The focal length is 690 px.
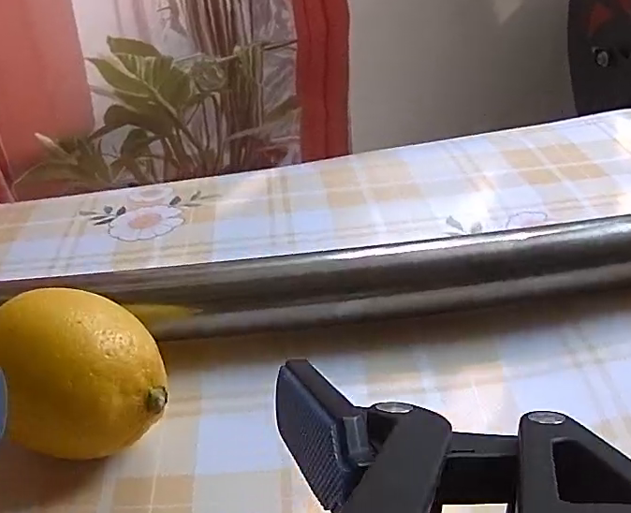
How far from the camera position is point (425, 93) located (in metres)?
1.472

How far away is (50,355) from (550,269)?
19.2cm

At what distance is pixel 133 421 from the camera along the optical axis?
20.8 centimetres

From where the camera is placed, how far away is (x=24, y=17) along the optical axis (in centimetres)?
69.5

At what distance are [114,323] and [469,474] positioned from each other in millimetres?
149

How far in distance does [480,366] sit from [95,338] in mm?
140

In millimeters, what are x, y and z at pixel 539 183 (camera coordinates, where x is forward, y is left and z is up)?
(377, -127, 38)

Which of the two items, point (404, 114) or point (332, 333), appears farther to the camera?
point (404, 114)

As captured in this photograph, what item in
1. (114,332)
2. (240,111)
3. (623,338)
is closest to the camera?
(114,332)

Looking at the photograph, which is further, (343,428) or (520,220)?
(520,220)

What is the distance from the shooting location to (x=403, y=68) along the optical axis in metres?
1.442

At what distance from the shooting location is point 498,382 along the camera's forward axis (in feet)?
0.814

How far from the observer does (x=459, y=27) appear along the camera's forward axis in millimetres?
1411

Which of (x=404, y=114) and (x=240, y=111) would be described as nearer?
(x=240, y=111)

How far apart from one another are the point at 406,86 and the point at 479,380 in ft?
4.209

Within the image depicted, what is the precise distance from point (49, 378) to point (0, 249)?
0.613ft

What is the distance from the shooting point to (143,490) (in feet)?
0.706

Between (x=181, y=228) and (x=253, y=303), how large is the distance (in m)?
0.111

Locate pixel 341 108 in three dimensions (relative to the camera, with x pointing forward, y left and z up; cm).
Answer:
(104.9, -4.3, 22.2)

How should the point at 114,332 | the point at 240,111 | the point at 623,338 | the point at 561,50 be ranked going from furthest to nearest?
the point at 561,50, the point at 240,111, the point at 623,338, the point at 114,332

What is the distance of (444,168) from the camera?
403 millimetres

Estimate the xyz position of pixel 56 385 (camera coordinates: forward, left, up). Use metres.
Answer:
(0.200, 0.077, -0.040)

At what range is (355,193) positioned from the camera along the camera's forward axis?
1.261 ft
